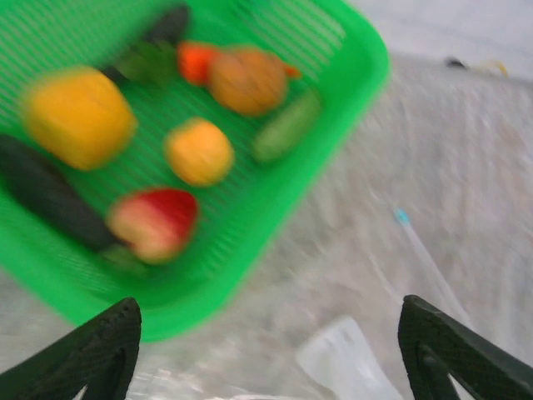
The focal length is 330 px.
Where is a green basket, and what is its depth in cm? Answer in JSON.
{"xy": [321, 37], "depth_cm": 36.5}
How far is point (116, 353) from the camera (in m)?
0.080
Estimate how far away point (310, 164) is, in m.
0.252
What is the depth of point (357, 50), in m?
0.346
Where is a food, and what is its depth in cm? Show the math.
Pixel: (201, 154)
Opposite edges: (175, 129), (223, 177)
Apparent size = sqrt((223 - 175)^2 + (177 - 129)^2) = 68 px
Actual size ≈ 5.9 cm
Depth = focal length * actual size / apparent size = 330 * 5.9 / 68 = 28.6 cm
